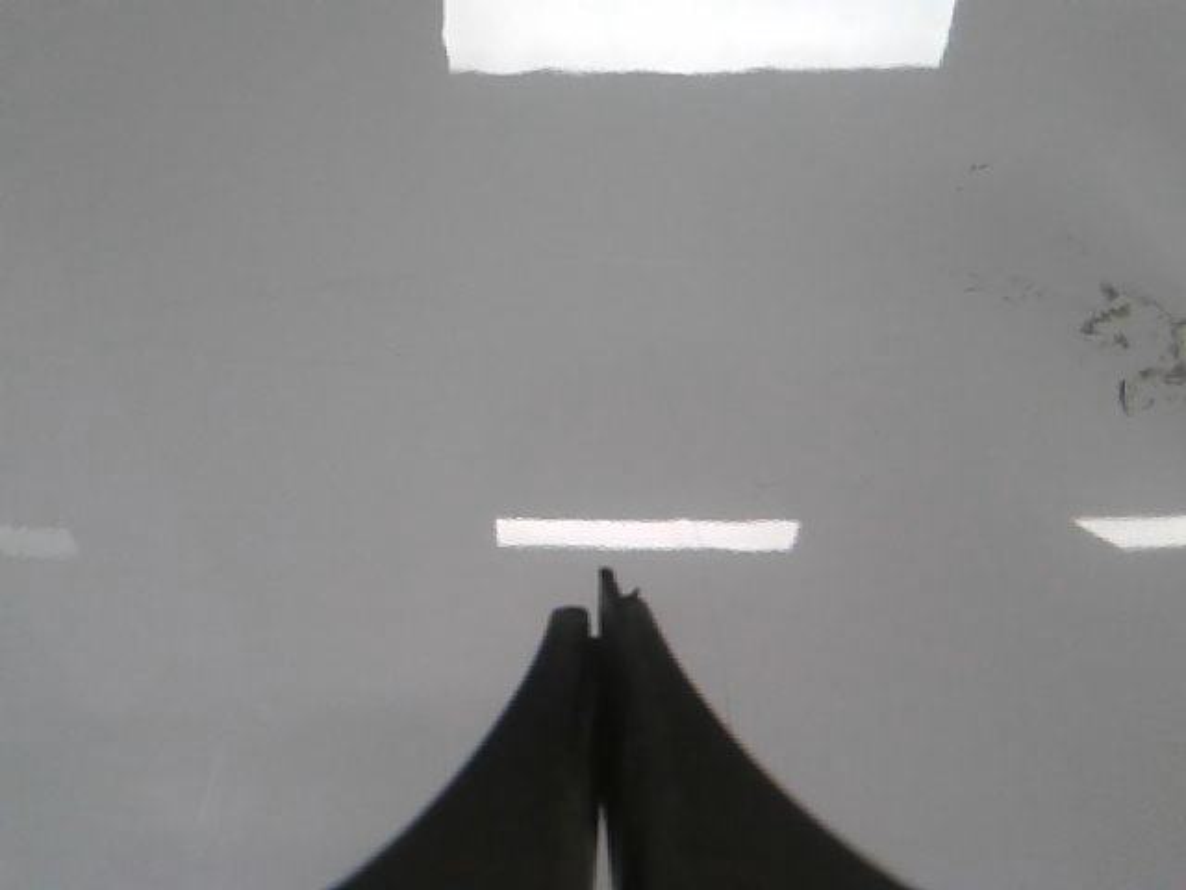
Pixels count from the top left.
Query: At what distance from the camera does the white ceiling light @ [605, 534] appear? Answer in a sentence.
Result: I'd say 14.8 inches.
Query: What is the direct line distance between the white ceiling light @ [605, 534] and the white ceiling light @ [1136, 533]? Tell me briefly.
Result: About 8.6 inches, straight-line.
